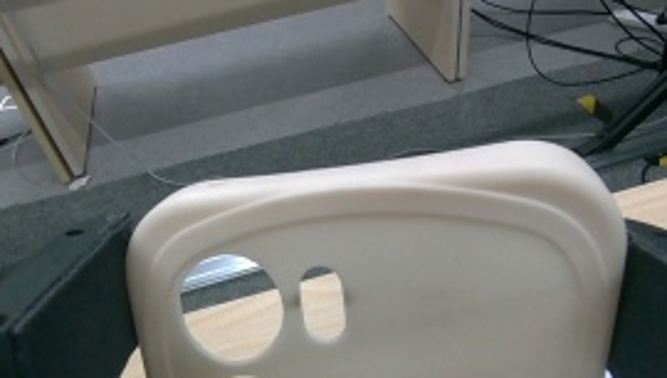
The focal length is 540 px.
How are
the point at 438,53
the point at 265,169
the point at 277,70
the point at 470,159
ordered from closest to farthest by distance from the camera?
the point at 470,159 → the point at 265,169 → the point at 438,53 → the point at 277,70

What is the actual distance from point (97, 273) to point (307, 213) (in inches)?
1.31

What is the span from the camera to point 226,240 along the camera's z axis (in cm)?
8.5

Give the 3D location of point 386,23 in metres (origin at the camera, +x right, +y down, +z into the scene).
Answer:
(0.199, -0.625, 2.051)

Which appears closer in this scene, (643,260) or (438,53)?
(643,260)

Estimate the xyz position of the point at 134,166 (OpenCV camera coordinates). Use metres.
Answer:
(-0.590, -0.066, 1.569)

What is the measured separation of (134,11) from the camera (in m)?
1.35

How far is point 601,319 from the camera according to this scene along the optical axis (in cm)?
9.1

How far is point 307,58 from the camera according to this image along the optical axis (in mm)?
1931

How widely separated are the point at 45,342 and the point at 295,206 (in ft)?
0.13

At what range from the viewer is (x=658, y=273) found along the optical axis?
83 mm

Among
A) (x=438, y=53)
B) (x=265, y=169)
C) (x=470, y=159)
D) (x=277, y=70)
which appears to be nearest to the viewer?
(x=470, y=159)

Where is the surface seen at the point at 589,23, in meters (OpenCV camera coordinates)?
(0.873, -0.566, 1.874)

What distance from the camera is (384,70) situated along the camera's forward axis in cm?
180.2

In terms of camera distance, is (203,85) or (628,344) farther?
(203,85)

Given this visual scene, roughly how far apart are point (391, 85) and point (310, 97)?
0.863 ft

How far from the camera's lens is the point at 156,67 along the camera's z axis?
2.01 metres

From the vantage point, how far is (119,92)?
6.265 ft

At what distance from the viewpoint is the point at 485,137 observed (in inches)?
58.41

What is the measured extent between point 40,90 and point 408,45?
1189 mm

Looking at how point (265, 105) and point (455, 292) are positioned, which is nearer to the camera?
point (455, 292)

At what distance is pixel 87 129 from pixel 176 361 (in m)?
1.81
